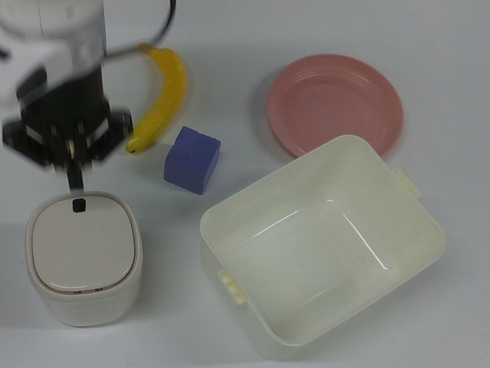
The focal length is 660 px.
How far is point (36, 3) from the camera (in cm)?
48.2
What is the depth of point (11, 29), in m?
0.505
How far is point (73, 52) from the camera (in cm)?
52.0
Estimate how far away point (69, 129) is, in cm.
62.6
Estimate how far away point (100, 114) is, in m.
0.617
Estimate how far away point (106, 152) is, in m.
0.656
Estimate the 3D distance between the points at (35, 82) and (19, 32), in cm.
3.9
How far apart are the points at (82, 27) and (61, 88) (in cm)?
6.3
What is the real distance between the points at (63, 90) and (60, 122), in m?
0.037
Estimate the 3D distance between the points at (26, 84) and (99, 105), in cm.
10.4
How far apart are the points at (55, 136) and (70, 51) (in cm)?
12.0
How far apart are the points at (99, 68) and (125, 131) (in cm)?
8.0
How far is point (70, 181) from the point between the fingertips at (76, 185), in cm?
2.5
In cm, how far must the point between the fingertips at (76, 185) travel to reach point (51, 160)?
5.6
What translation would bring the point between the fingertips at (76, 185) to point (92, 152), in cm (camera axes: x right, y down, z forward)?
2.2, -3.2, -4.3
